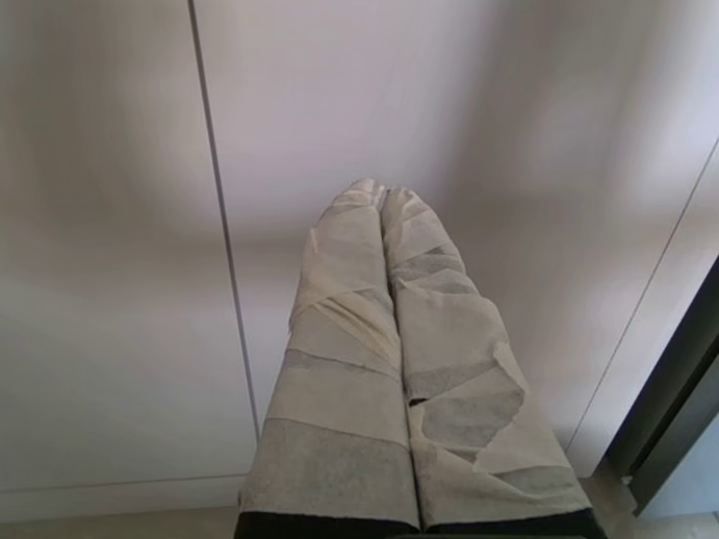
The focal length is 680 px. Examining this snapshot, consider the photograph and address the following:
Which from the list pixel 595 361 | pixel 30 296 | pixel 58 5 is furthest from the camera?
pixel 595 361

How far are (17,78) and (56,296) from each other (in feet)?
0.773

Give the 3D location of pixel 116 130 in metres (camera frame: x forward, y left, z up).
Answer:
(0.508, 0.190, 0.108)

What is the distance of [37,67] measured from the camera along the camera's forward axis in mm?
459

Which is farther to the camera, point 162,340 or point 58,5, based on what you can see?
point 162,340

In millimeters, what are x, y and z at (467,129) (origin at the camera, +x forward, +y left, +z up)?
(563, -89, 117)

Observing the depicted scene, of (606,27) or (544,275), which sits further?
(544,275)

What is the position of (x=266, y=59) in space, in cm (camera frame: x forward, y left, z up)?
(48.6, 6.9, 15.4)

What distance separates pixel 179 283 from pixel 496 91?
341mm

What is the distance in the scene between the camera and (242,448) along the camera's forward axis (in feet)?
2.933

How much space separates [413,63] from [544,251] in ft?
0.883

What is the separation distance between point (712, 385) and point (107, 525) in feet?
2.776

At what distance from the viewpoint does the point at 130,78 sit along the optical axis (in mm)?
478

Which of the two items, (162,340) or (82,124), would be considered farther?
(162,340)

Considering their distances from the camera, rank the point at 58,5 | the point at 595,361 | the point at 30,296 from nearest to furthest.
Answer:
the point at 58,5, the point at 30,296, the point at 595,361

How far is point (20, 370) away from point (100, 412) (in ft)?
0.386

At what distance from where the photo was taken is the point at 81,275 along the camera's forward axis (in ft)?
2.012

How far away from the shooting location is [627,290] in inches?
29.89

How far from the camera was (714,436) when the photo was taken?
2.837ft

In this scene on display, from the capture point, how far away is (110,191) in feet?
1.802

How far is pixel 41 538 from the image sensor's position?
97.9 centimetres

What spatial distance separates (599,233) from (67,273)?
51.6cm

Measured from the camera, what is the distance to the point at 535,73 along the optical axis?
1.753ft
